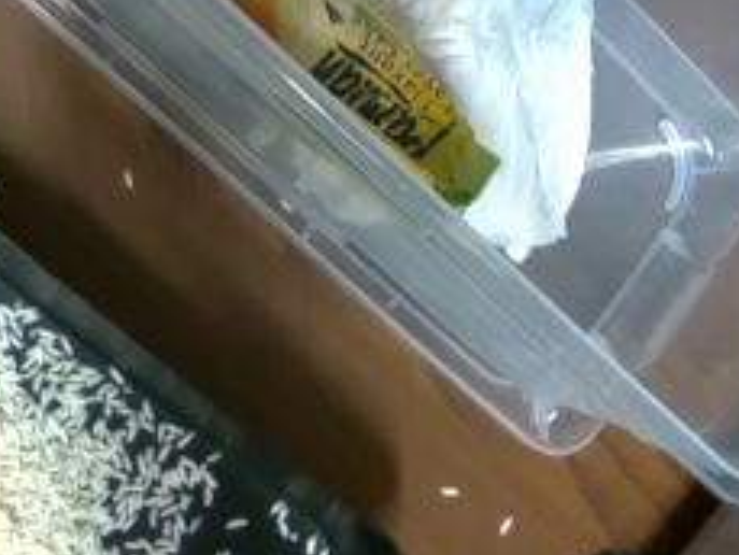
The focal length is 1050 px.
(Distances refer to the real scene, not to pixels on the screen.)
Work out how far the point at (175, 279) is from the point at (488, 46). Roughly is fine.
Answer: about 119 millimeters
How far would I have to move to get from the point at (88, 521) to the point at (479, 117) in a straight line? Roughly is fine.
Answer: about 173 millimeters
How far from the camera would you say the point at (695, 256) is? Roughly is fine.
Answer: about 398 millimeters
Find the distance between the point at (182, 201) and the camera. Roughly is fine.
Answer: about 330 millimeters
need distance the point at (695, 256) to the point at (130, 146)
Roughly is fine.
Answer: about 201 millimeters
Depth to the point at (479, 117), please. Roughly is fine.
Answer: about 336 millimeters
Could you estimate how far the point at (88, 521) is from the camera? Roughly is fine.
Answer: about 317 millimeters
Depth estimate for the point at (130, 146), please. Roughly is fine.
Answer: about 323 millimeters
